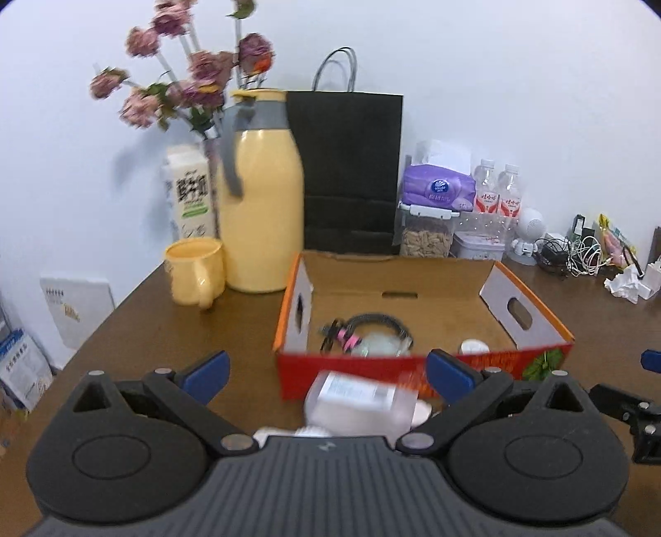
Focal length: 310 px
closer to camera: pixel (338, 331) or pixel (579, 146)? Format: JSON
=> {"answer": "pixel (338, 331)"}
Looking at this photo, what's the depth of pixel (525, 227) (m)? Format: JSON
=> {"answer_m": 0.619}
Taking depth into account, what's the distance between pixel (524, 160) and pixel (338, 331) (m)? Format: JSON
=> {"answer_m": 0.621}
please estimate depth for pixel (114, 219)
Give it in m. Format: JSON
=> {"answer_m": 0.702}
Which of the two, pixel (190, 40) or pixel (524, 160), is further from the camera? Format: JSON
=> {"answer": "pixel (524, 160)"}
